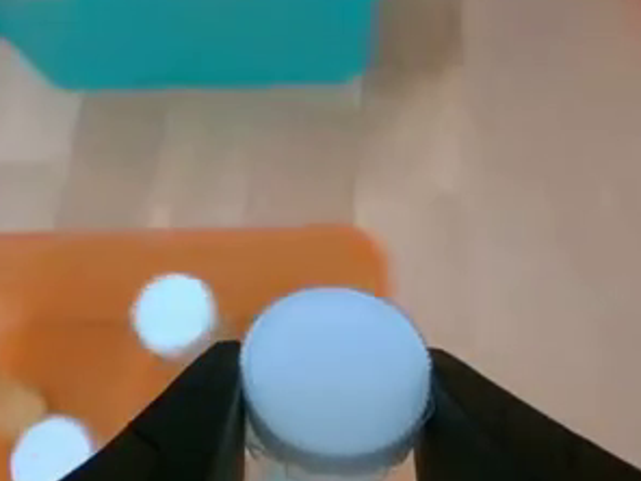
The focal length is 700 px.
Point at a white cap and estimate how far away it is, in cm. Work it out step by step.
Position in the image: (50, 449)
Endpoints: (11, 477), (82, 427)
Span in pixels = √((82 - 11)² + (477 - 427)²) = 87 px
True span ≈ 2.6 cm
Depth = focal length · true span / span in pixels = 700 · 2.6 / 87 = 20.9 cm
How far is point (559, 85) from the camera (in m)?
0.312
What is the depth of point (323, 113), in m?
0.326
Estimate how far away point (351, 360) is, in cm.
9.0
